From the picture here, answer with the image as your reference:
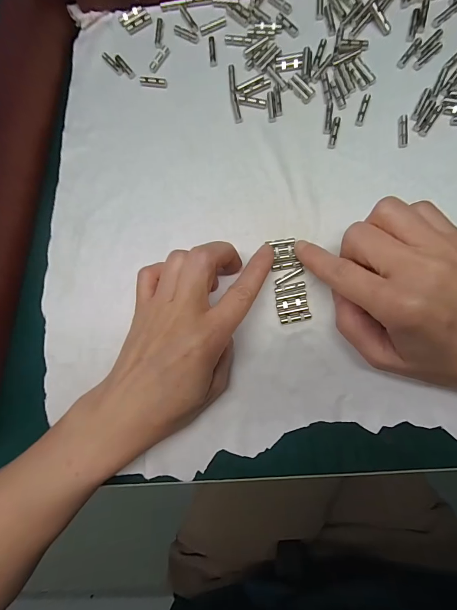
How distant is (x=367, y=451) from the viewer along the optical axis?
0.193m

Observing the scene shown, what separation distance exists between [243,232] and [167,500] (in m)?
0.418

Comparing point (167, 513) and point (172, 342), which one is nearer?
point (172, 342)

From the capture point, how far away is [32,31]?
0.216 m

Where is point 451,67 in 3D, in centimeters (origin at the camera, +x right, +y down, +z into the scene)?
(14.6, -15.5, 20.2)

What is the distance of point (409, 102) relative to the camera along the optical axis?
8.09 inches

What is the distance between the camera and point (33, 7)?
8.35 inches

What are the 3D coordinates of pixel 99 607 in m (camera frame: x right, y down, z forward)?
(-0.151, 0.354, 0.362)

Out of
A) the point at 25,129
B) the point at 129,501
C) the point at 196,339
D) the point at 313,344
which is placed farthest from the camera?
the point at 129,501

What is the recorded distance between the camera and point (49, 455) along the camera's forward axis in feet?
0.598

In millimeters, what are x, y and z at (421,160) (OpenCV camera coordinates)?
(127, -95, 203)

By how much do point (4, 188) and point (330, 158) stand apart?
0.227 meters

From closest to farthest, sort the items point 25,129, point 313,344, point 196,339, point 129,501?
point 196,339 → point 313,344 → point 25,129 → point 129,501

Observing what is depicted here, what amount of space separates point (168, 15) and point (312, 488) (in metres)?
0.463

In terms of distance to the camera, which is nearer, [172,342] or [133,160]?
[172,342]

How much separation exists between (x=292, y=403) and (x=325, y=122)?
0.622 feet

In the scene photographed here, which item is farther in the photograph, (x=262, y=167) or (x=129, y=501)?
(x=129, y=501)

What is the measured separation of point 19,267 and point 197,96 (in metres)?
0.183

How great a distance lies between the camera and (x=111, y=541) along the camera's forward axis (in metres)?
0.394

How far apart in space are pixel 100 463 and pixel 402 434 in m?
0.179

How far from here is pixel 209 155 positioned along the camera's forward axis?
223 millimetres

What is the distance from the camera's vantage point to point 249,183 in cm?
21.8

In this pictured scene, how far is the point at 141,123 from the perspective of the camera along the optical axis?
0.231 m
